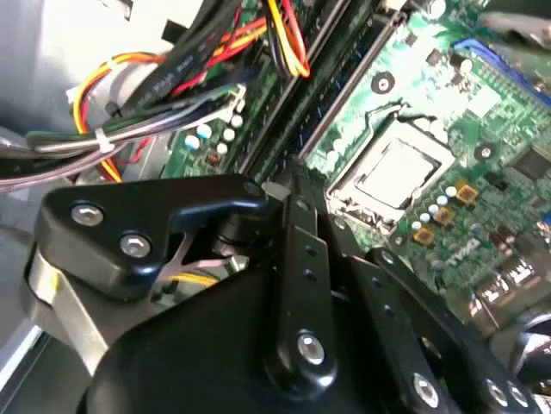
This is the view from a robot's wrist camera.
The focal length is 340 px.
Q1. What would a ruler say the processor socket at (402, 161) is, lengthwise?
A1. 0.065 meters

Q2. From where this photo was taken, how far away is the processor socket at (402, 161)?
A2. 0.191 meters

